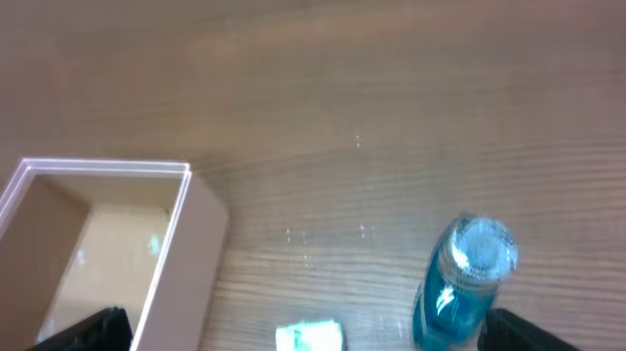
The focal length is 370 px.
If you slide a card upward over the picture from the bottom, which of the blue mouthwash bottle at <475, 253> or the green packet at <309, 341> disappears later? the blue mouthwash bottle
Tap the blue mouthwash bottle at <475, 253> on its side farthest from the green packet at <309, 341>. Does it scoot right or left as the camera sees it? left
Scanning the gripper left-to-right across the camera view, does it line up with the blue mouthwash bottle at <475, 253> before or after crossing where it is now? after
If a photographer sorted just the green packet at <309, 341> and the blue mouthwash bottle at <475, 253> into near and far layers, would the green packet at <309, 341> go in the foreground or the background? the background
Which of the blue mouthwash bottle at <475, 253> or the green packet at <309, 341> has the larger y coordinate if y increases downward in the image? the green packet
